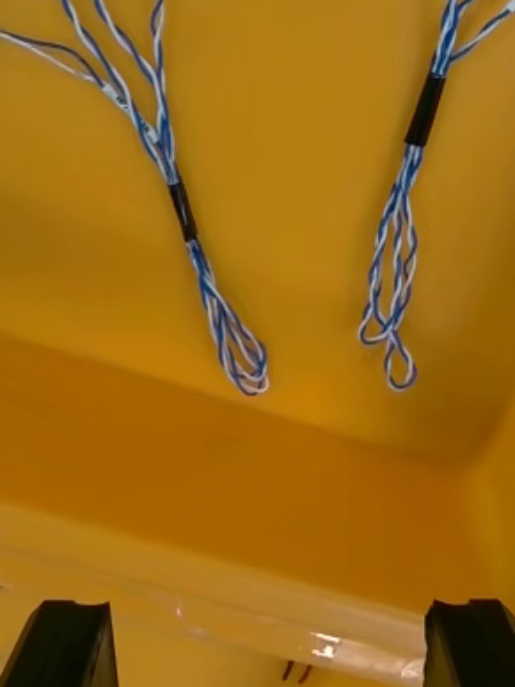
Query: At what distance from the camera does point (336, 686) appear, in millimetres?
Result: 314 millimetres
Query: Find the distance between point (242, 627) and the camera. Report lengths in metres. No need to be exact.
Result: 0.20 metres
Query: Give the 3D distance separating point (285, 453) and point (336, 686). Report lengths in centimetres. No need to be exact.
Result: 14 centimetres
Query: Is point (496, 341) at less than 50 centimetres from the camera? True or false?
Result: True
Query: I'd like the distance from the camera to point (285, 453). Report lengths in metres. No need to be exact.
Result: 0.24 metres
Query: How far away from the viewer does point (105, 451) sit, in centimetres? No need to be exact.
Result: 21 centimetres
